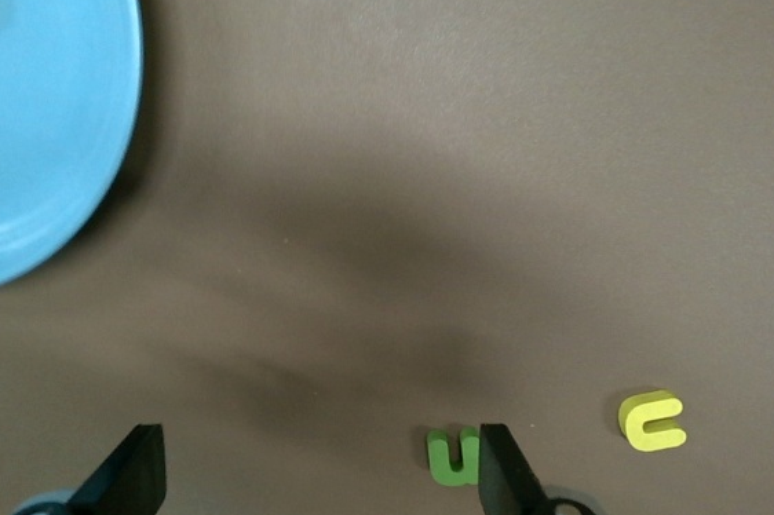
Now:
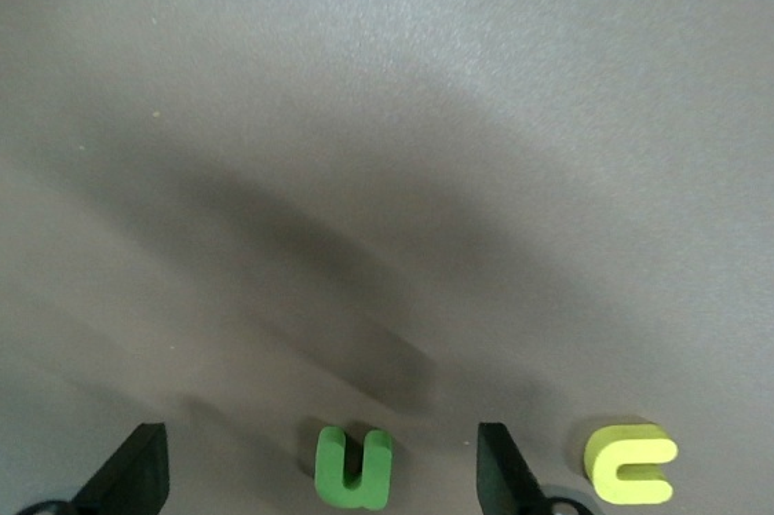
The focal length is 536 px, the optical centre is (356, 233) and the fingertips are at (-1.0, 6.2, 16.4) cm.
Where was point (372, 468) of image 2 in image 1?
[469, 454]
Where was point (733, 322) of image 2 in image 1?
[705, 307]
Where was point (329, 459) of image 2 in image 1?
[438, 453]
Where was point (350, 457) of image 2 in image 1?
[452, 449]
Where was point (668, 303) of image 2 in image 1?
[654, 297]
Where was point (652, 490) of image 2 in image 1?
[671, 437]
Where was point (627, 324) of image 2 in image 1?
[628, 321]
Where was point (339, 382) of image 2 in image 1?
[434, 396]
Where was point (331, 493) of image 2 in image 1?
[443, 477]
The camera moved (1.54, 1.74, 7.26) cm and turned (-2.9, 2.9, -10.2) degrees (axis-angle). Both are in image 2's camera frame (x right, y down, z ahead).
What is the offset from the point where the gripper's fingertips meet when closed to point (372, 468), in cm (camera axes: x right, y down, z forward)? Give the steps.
Same point in image 1: (469, 454)
Lens distortion: small
Corrected for the turn = (469, 454) rotated by (2.9, -2.9, 10.2) degrees = (402, 435)
Shift in y = 435 − 468 = -33 px
Pixels from centre = 435 − 233 = 202 px
Depth = (focal length × move down − pixels from centre × move ahead) / shift = (536 × 1.74 − 202 × 7.26) / (-33) = (932.64 − 1466.52) / (-33) = -533.88 / (-33) = 16.2 cm
Right of the camera = (x − centre x) × depth / focal length = (372 − 356) × 16.2 / 536 = 0.5 cm
Down from the camera = (y − centre y) × depth / focal length = (468 − 233) × 16.2 / 536 = 7.1 cm
From the fingertips = (right, down, depth) − fingertips = (0.5, 7.1, 16.2) − (-1.0, 6.2, 16.4) = (1.5, 0.9, -0.2) cm
Would the fingertips close on that exact spot? maybe
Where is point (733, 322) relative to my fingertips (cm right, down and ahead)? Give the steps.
Same point in image 1: (705, 307)
Lens distortion: small
Corrected for the turn = (705, 307) rotated by (2.9, -2.9, 10.2) degrees = (650, 334)
Shift in x = 650 − 733 = -83 px
Pixels from centre = 650 − 356 = 294 px
Depth = (focal length × move right − pixels from centre × move ahead) / shift = (536 × 1.54 − 294 × 7.26) / (-83) = (825.44 − 2134.44) / (-83) = -1309 / (-83) = 15.8 cm
Right of the camera ≈ 11.3 cm
Down from the camera ≈ 2.7 cm
From the fingertips = (right, down, depth) − fingertips = (11.3, 2.7, 15.8) − (-1.0, 6.2, 16.4) = (12.3, -3.5, -0.6) cm
Would the fingertips close on that exact spot? no
